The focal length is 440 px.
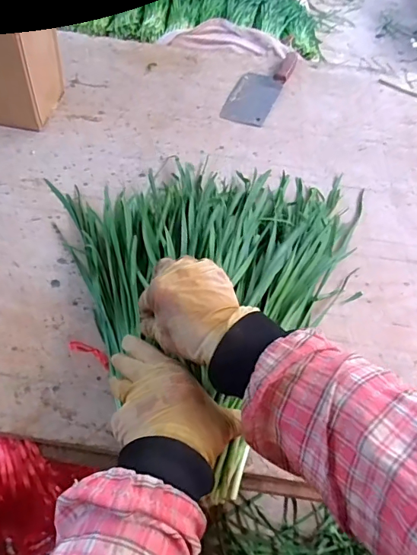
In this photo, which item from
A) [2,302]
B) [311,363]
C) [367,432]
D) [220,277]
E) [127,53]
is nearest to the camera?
[367,432]

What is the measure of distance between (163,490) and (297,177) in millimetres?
566

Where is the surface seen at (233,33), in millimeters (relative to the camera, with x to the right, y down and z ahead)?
(78, -769, 1386)

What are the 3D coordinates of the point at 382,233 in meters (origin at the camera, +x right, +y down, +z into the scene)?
(0.259, -0.066, 0.654)

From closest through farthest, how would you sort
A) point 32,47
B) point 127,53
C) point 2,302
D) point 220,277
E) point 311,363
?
1. point 311,363
2. point 220,277
3. point 2,302
4. point 32,47
5. point 127,53

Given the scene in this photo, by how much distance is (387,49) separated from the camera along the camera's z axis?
1.970 metres

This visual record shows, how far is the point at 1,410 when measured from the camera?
17.22 inches

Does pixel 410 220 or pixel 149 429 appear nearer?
pixel 149 429

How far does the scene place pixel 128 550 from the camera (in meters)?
0.241

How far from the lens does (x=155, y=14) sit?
1.435 metres

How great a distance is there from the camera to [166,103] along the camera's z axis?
0.831 metres

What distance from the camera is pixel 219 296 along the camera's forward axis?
37.7 centimetres

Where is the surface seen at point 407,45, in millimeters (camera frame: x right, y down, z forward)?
(914, -1064, 2017)

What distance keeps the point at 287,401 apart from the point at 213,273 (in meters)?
0.139

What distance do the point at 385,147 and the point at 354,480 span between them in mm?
660

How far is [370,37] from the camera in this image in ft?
6.637

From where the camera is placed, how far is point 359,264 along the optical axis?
1.973 feet

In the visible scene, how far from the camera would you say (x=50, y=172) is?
26.72 inches

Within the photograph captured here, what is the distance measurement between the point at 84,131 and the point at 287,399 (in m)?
0.621

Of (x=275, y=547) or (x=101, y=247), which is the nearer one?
(x=101, y=247)

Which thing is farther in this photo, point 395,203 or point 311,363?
point 395,203

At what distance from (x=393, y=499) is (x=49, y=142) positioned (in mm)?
697

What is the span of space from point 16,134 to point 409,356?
2.239ft
